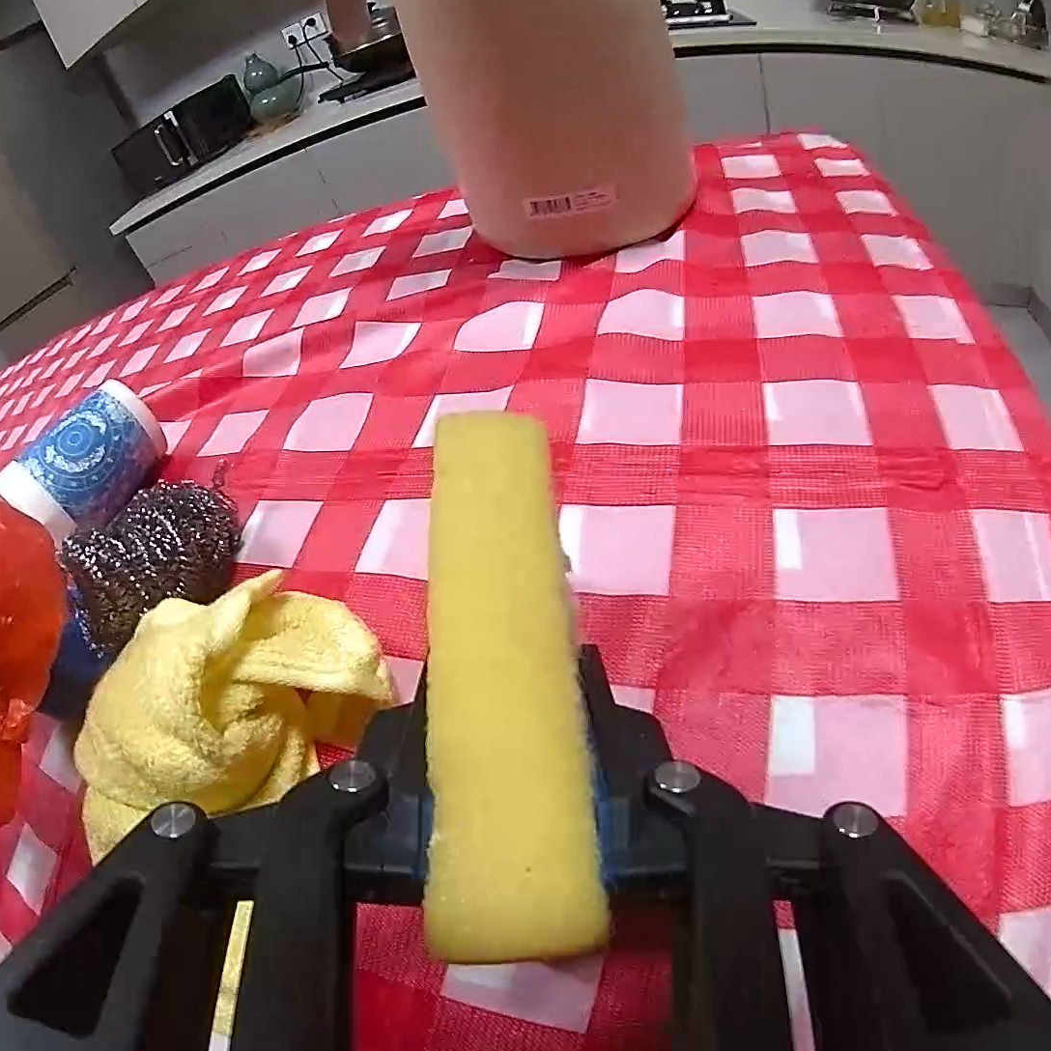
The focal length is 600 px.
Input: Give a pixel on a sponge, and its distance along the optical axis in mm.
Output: column 502, row 666, 85 mm
